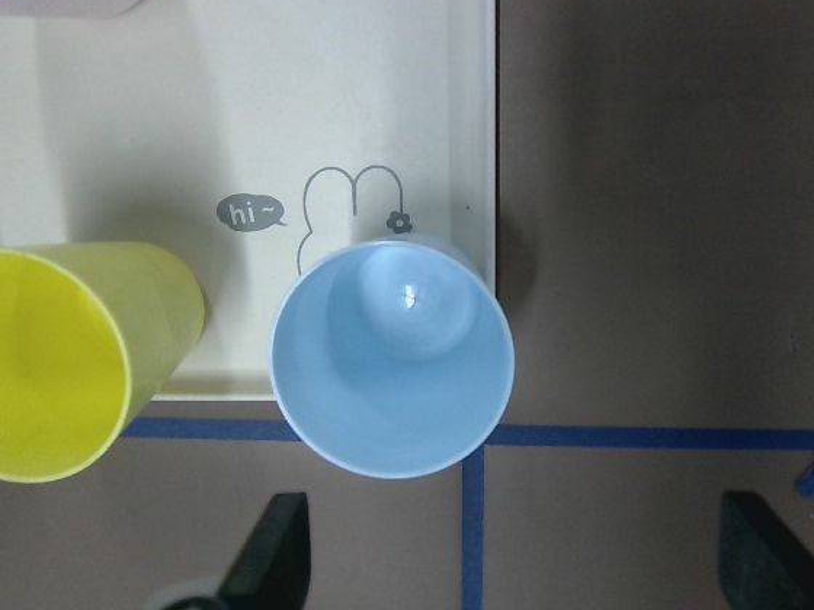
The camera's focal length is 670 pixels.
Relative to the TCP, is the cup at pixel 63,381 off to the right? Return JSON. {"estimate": false}
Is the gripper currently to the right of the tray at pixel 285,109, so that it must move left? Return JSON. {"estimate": true}
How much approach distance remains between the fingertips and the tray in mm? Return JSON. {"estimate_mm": 129}
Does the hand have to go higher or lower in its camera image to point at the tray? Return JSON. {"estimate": "up"}
